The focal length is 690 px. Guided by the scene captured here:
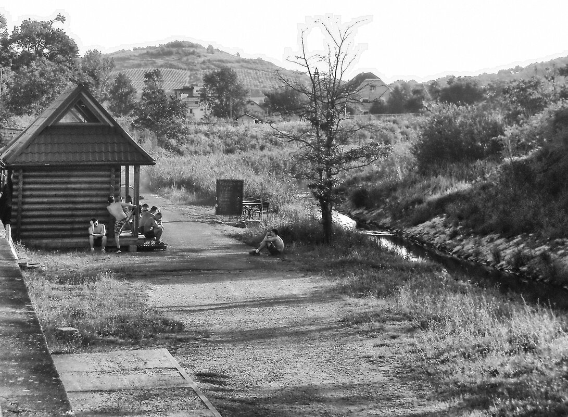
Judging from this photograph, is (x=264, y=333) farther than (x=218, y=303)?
No

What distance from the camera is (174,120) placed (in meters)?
56.3

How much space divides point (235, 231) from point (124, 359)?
578 inches

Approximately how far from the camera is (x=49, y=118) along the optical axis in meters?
18.4

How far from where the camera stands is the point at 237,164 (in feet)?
137

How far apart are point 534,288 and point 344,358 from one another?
11604mm

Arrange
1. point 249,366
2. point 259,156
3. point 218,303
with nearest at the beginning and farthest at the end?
1. point 249,366
2. point 218,303
3. point 259,156

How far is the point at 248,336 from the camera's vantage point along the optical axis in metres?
11.0

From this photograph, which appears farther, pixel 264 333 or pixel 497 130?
pixel 497 130

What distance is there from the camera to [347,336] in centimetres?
1109

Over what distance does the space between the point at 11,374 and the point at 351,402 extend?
5192 mm

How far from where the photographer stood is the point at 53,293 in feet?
42.4

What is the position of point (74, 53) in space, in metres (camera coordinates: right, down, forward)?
(-23.54, -17.35, 77.12)

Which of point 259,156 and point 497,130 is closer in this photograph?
point 497,130

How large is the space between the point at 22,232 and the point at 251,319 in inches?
366

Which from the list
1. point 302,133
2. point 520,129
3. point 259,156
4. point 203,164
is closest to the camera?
point 302,133

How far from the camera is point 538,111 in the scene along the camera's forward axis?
4369 cm

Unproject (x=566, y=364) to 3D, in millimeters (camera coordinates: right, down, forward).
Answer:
(3499, 1937, 8523)

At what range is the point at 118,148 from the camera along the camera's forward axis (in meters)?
18.9

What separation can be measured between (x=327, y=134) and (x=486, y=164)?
15.8m

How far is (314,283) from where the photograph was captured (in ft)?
50.5

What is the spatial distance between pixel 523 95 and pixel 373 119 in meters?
25.7

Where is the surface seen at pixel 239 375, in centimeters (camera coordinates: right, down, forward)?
(-59, 221, 910)
